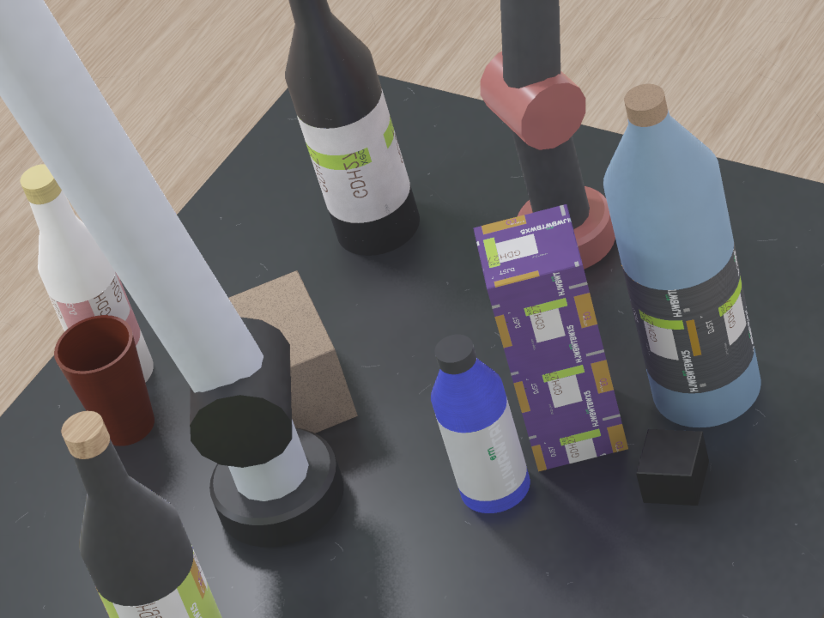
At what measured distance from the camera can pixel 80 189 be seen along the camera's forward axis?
200.4 cm

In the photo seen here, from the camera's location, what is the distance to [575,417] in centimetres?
220.4

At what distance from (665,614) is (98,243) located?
0.507 meters

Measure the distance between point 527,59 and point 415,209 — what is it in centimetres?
25.8

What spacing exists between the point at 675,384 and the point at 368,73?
0.383m

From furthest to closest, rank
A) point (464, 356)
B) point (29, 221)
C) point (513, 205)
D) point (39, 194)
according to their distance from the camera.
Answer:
point (29, 221) → point (513, 205) → point (39, 194) → point (464, 356)

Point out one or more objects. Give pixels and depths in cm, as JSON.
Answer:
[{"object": "bottle", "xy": [477, 428], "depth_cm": 215.3}]

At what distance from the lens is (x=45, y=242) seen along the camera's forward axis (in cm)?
230.7

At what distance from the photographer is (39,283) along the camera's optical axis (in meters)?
3.533

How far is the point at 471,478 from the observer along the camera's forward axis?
7.199 ft

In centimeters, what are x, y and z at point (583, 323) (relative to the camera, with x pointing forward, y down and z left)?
(213.6, 1.1, -13.0)

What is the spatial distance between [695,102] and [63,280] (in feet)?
4.488

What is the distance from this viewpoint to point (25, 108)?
195.1 cm

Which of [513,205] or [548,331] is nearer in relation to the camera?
[548,331]

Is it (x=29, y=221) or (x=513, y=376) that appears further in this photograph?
(x=29, y=221)

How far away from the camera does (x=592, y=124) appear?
138.38 inches

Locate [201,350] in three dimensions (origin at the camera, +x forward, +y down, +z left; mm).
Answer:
(2118, 31, 159)

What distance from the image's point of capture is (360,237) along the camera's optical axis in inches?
96.63
